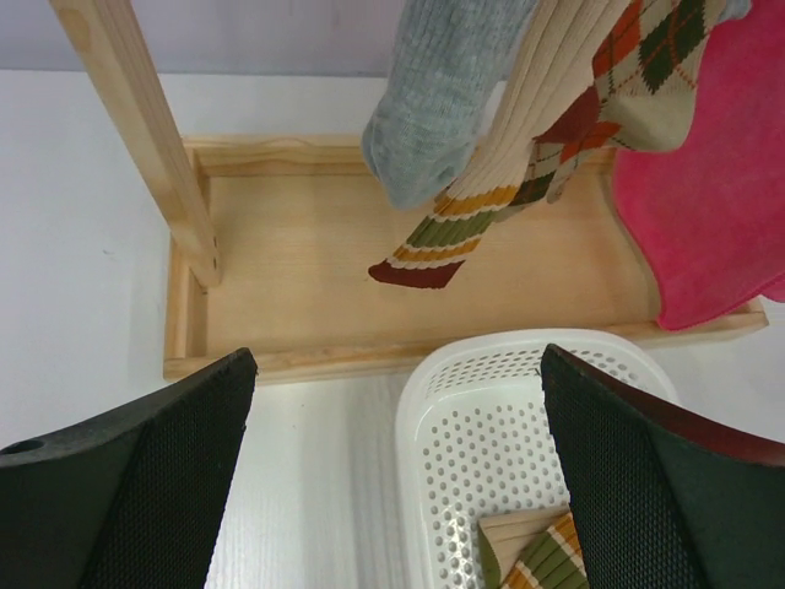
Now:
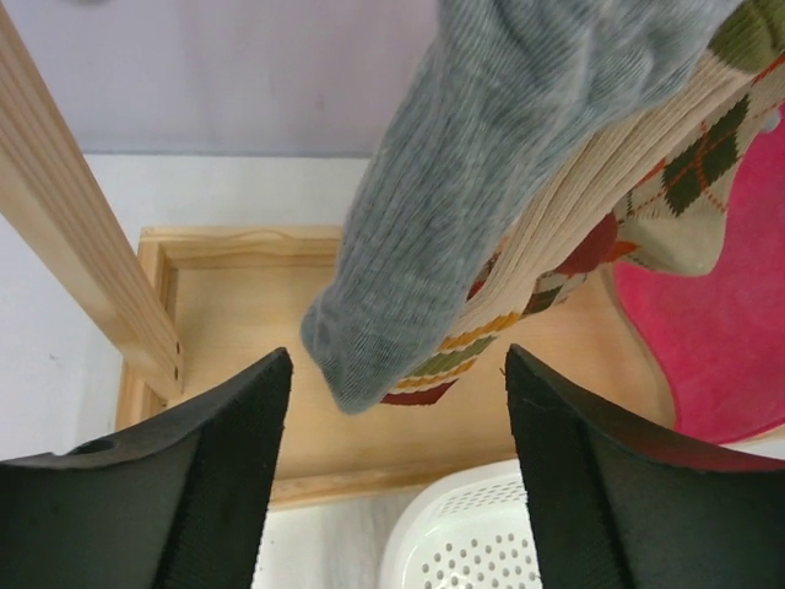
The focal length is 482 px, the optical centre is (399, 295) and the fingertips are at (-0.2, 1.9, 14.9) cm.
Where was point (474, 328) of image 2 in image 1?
[476, 192]
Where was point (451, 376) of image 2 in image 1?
[458, 254]
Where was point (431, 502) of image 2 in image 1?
[437, 363]
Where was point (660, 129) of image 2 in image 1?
out of view
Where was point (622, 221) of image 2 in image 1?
[605, 100]
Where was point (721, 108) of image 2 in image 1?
out of view
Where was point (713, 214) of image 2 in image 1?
[684, 90]
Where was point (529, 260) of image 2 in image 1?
[519, 117]
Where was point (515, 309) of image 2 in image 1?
[512, 182]
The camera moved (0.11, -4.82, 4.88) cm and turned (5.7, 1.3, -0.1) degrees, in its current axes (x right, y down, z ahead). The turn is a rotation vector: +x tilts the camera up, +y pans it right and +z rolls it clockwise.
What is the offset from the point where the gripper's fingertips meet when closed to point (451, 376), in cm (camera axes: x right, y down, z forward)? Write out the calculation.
In image 1: (458, 254)
Lens distortion: small
With the camera's turn undone = (458, 254) rotated by (-5.7, -1.3, 0.1) degrees = (447, 302)
Parallax in y = 302 − 376 = -74 px
Pixels from centre = 302 − 295 = 7 px
Depth = (focal length × move down − pixels from centre × move ahead) / parallax = (482 × (-4.82) − 7 × 4.88) / (-74) = (-2323.24 − 34.16) / (-74) = -2357.4 / (-74) = 31.9 cm
Right of the camera = (x − centre x) × depth / focal length = (451 − 399) × 31.9 / 482 = 3.4 cm
Down from the camera = (y − centre y) × depth / focal length = (376 − 295) × 31.9 / 482 = 5.4 cm
From the fingertips = (right, down, depth) − fingertips = (3.4, 5.4, 31.9) − (-0.2, 1.9, 14.9) = (3.6, 3.5, 17.0) cm
Would the fingertips close on that exact spot? no
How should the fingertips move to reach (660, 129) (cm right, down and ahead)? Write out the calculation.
In image 1: out of view, so can't triangulate
Depth by eye ≈ 14.3 cm
Right of the camera = (x − centre x) × depth / focal length = (660 − 399) × 14.3 / 482 = 7.7 cm
Down from the camera = (y − centre y) × depth / focal length = (129 − 295) × 14.3 / 482 = -4.9 cm
From the fingertips = (right, down, depth) − fingertips = (7.7, -4.9, 14.3) − (-0.2, 1.9, 14.9) = (7.9, -6.8, -0.6) cm
Would the fingertips close on that exact spot? no
